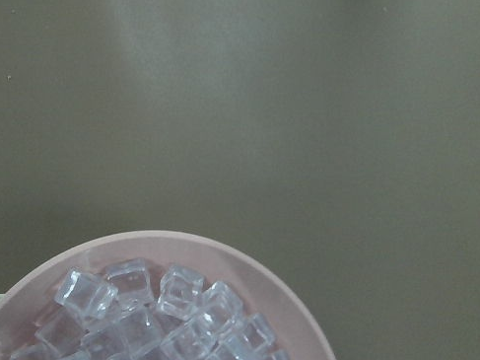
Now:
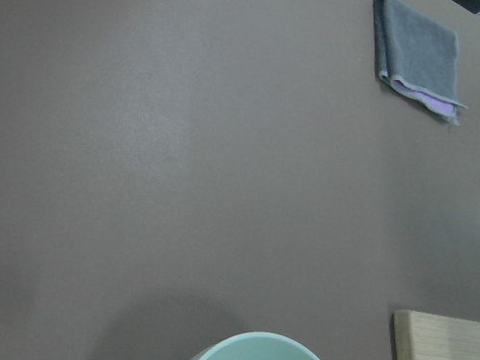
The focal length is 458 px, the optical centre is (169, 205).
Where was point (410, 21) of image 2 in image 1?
out of view
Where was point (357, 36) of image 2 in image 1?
out of view
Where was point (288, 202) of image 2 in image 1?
out of view
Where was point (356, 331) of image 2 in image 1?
out of view
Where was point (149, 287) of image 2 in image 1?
out of view
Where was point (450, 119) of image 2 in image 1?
out of view
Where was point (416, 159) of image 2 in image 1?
out of view
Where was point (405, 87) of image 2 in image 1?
out of view
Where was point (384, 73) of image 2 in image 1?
out of view
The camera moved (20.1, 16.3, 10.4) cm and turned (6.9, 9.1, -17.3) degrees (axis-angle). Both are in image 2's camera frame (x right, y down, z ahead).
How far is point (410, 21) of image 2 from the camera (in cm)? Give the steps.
Match in image 1: out of view, so can't triangulate
Depth by eye ~ 52.2 cm
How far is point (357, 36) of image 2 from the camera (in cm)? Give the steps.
Match in image 1: out of view, so can't triangulate
Depth by eye ~ 48.7 cm
